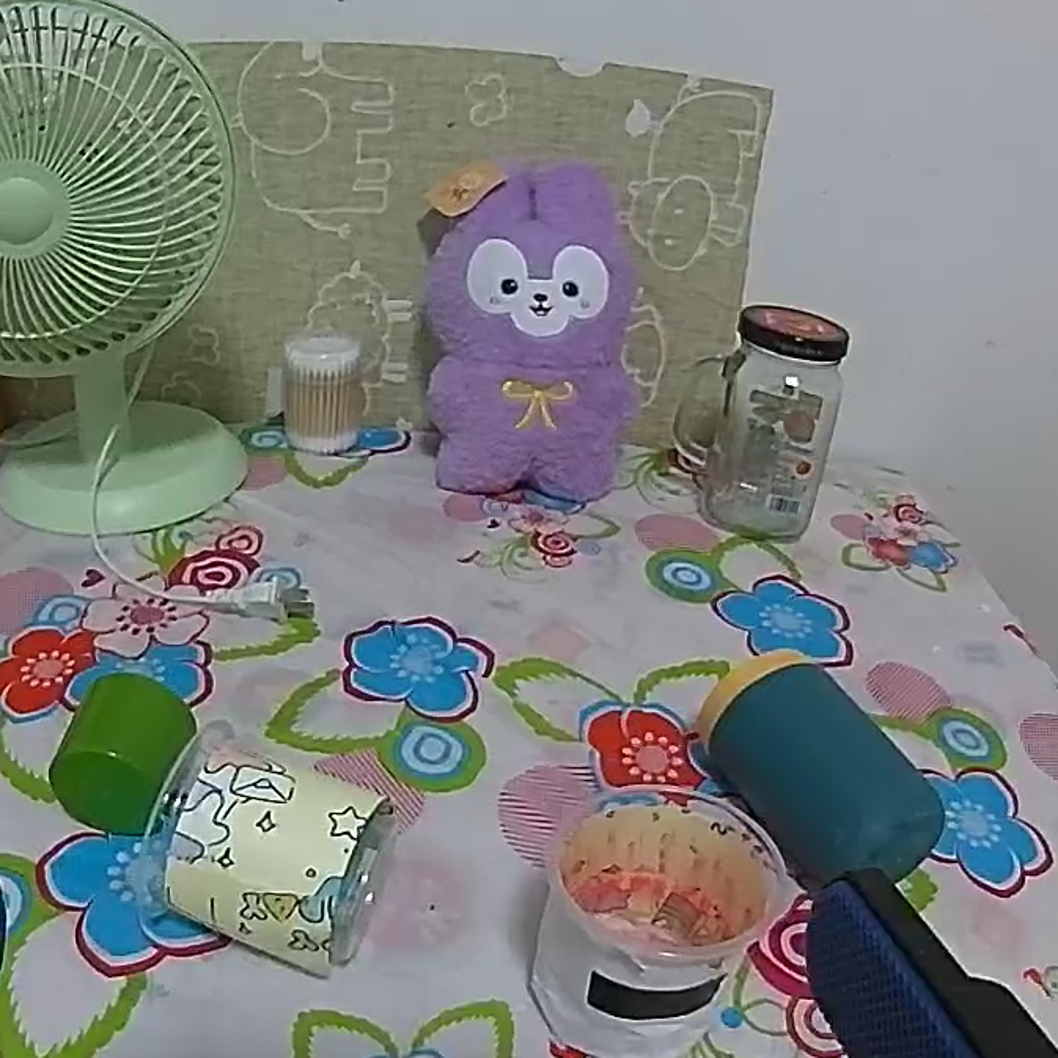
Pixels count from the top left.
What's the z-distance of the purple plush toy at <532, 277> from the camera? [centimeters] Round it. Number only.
59
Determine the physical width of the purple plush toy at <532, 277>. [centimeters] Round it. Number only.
12
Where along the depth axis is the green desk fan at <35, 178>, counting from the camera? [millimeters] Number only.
421
